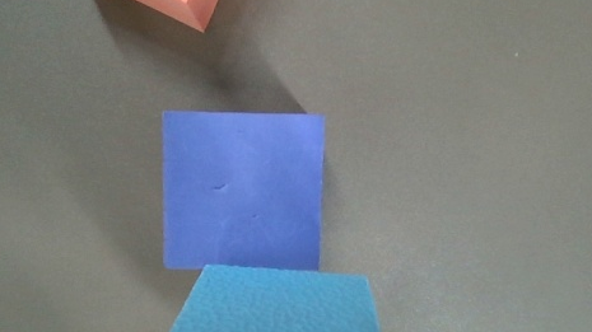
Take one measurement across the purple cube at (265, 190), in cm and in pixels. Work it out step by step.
Real size ≈ 6.0 cm
Edges: (162, 189), (322, 191)
Apparent size = √((322 - 162)² + (191 - 189)²) = 160 px
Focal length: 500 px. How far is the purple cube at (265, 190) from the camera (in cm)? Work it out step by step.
Depth = focal length × real size / apparent size = 500 × 6.0 / 160 = 18.8 cm
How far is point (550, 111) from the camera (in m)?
0.255
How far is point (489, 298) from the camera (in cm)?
26.8
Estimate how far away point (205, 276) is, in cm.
16.5
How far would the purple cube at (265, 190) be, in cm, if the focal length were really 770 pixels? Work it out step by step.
Depth = focal length × real size / apparent size = 770 × 6.0 / 160 = 28.9 cm
